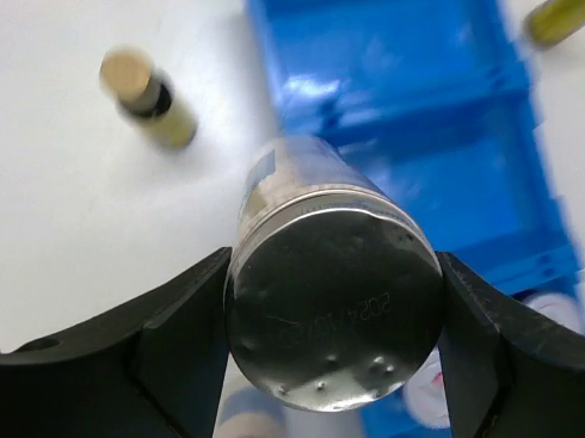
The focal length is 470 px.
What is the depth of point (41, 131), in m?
0.395
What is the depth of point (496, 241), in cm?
46.3
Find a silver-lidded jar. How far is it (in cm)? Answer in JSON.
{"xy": [334, 313], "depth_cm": 11.7}
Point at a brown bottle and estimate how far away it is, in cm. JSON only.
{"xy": [147, 97], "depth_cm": 28.2}
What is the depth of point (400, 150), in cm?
45.6
